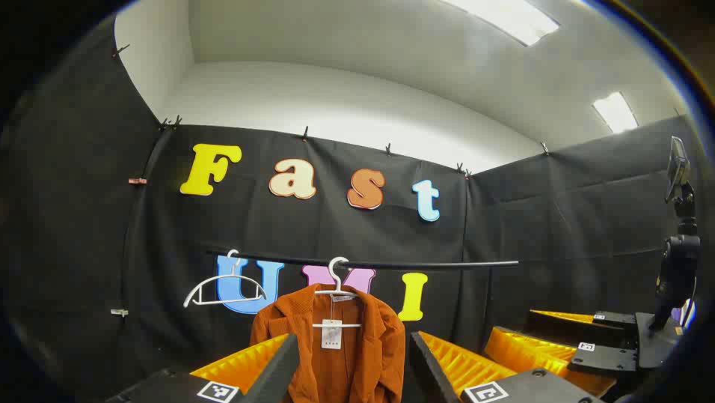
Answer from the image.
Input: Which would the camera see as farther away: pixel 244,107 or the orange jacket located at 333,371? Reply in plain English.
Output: Pixel 244,107, by depth.
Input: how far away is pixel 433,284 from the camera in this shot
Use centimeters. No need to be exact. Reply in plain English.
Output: It's about 114 centimetres away.
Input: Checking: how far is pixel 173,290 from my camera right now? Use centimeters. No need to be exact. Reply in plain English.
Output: It's roughly 82 centimetres from the lens.
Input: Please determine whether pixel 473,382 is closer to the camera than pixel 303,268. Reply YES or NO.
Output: YES
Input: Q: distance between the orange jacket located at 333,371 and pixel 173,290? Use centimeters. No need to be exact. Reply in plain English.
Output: roughly 90 centimetres
